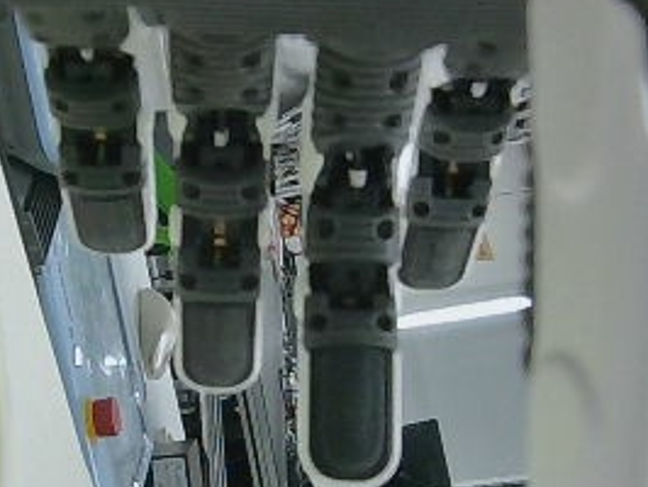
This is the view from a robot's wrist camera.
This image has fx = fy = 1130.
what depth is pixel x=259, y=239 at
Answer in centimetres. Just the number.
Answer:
20.6
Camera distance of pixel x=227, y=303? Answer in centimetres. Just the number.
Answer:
20.5
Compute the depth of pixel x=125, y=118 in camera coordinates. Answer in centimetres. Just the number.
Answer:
19.0
